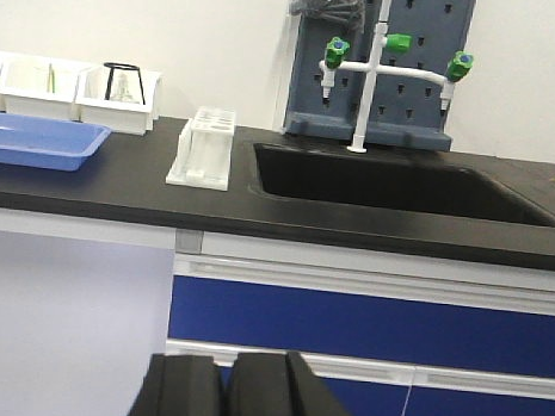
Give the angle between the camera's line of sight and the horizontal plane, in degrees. 18
